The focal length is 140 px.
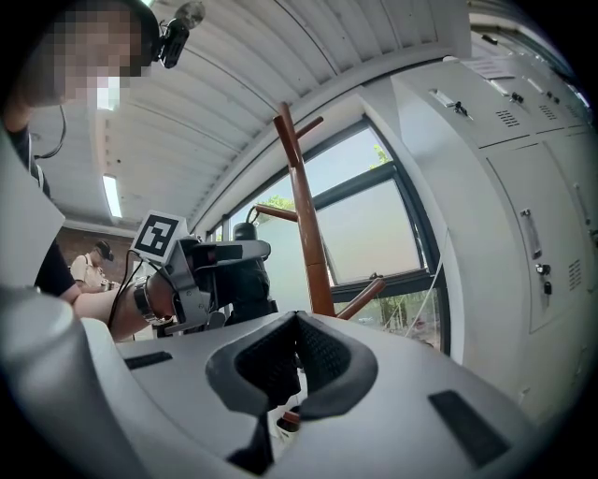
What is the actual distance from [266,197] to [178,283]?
1.829 m

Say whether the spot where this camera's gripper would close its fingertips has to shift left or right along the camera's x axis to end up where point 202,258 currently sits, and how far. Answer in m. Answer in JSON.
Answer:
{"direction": "left", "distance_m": 0.119}

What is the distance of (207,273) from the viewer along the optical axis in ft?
0.568

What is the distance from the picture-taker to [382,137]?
940mm

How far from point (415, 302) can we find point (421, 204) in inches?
27.20

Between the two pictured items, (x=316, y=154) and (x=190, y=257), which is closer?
(x=190, y=257)

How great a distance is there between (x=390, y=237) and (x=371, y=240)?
15.5 centimetres

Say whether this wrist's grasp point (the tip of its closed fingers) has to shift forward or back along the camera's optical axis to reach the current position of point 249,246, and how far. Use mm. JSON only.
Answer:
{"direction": "forward", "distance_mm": 82}

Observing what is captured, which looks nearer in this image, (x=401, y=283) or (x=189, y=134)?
(x=401, y=283)

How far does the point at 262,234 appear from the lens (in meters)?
1.708

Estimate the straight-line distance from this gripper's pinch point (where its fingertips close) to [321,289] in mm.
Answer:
95

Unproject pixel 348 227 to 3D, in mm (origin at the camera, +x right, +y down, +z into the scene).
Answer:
(444, -103, 1215)

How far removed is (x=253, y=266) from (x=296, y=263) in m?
1.148

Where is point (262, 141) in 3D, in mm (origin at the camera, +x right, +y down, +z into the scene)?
(-412, -1085, 1359)

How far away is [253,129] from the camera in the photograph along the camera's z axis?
135.9 centimetres

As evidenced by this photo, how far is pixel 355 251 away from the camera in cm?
118.0

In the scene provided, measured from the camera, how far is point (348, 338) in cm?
6.9

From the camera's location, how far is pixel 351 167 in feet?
4.022

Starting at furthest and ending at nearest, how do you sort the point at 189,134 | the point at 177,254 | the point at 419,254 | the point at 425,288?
the point at 189,134 > the point at 419,254 > the point at 425,288 > the point at 177,254

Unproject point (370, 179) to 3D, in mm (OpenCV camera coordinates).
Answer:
(566, -478, 1001)

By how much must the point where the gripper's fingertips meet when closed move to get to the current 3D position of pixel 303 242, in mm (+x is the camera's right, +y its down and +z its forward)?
(13, -48, 113)

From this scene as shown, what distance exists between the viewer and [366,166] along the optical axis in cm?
113.4

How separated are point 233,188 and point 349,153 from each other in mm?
1575

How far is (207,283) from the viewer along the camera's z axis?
0.575 ft

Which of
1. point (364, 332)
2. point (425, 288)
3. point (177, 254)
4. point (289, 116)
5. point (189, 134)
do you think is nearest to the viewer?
point (364, 332)

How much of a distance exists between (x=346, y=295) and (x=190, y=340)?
108.1cm

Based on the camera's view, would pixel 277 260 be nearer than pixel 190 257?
No
